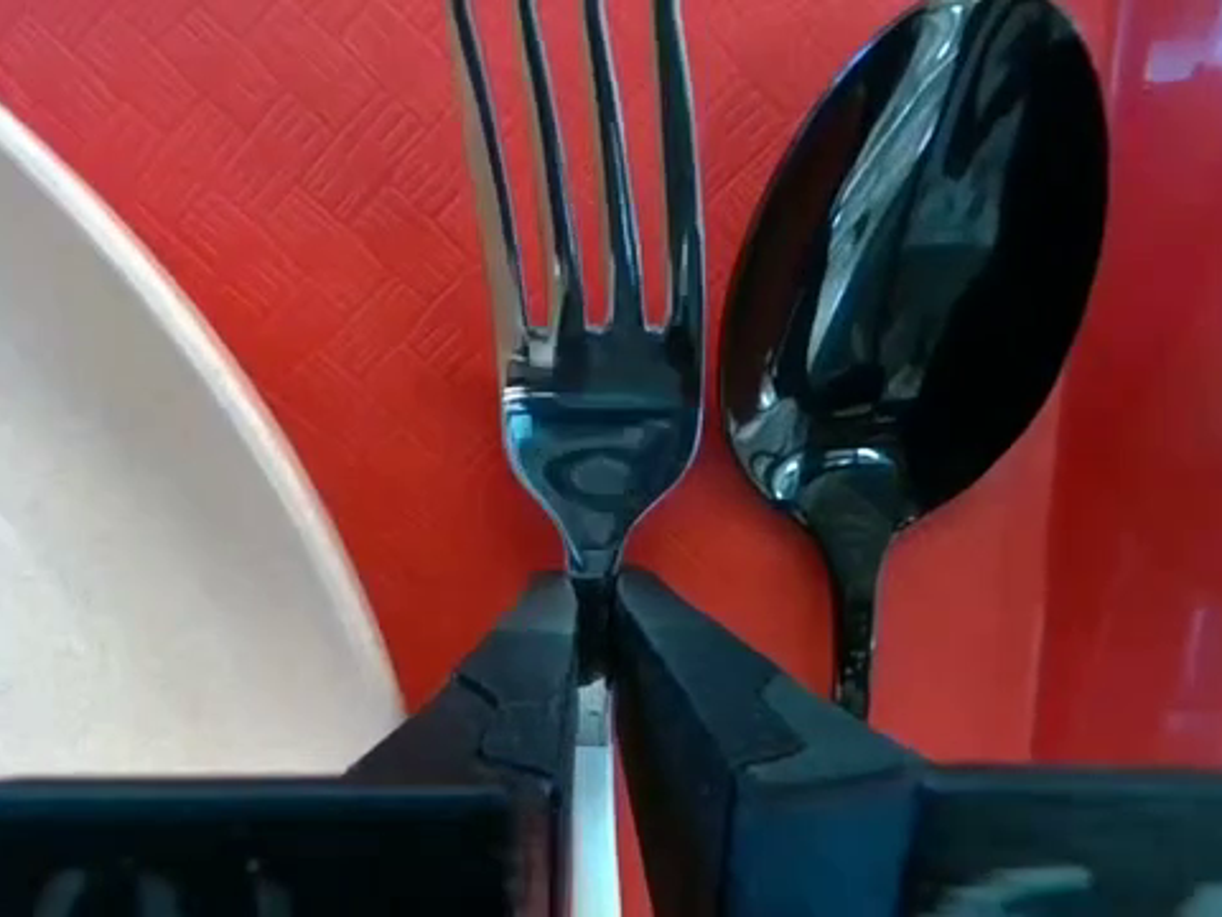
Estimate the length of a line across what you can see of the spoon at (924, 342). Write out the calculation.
Physical size ≈ 4.3 cm
Endpoints: (746, 240), (1040, 408)
Size in the image = √((1040 - 746)² + (408 - 240)²) = 339 px
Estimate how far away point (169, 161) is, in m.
0.117
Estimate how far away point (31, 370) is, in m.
0.114
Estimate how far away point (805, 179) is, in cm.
9.3
